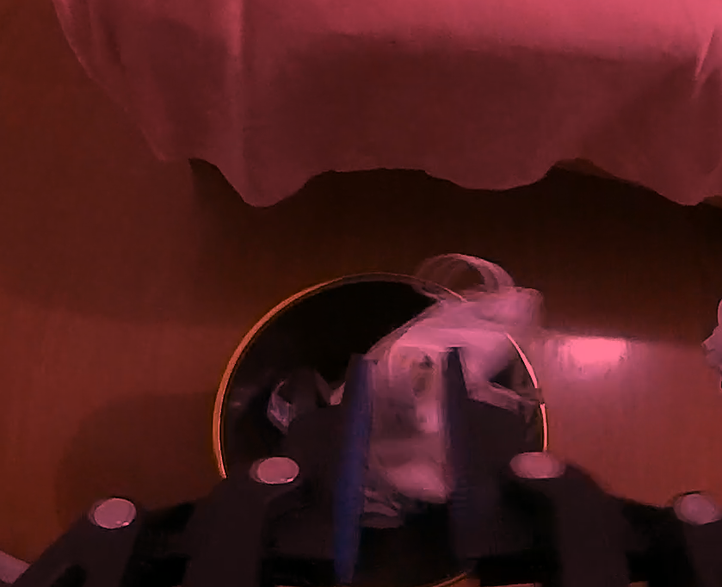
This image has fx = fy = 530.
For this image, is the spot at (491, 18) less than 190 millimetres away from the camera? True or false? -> False.
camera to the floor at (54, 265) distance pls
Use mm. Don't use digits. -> Six hundred eleven millimetres.
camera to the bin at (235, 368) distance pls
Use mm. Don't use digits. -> Three hundred sixty-nine millimetres.
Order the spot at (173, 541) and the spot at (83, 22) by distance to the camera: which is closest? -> The spot at (173, 541).
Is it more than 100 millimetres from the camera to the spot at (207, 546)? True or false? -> False.
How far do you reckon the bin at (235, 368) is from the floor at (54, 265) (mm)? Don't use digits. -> Four hundred five millimetres.
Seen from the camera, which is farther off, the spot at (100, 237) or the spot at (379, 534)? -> The spot at (100, 237).
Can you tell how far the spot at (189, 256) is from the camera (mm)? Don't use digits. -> Six hundred forty-four millimetres.
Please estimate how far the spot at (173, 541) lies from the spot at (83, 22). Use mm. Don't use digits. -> Four hundred twenty-seven millimetres.
